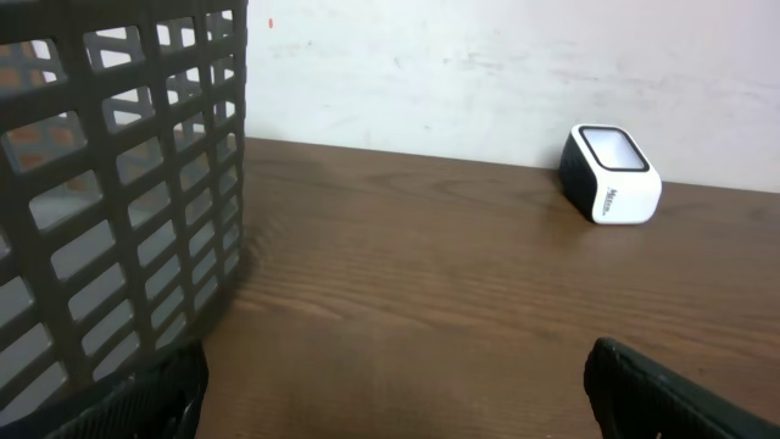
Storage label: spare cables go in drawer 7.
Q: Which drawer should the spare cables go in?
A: Drawer 7
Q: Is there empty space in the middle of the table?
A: Yes, there is.
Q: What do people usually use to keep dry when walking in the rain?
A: An umbrella or raincoat
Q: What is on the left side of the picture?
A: It is a dark grey plastic basket with a grid of holes.
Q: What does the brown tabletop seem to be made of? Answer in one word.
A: Wood
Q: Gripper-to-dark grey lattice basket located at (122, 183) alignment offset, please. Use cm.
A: 11.0 centimetres to the left / 1.5 centimetres up
